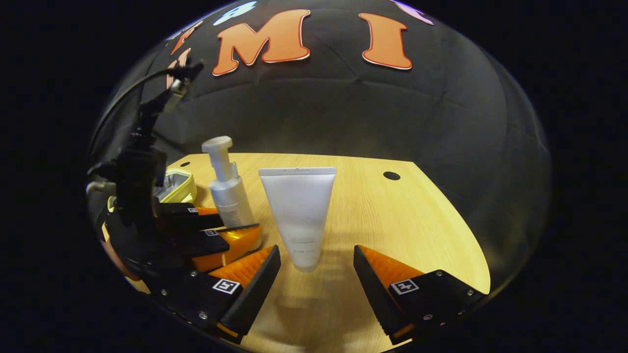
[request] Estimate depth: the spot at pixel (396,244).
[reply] about 0.225 m
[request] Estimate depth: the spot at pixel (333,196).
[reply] about 0.357 m
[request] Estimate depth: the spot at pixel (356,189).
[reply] about 0.382 m
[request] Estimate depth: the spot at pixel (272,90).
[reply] about 0.413 m
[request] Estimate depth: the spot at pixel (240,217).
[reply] about 0.178 m
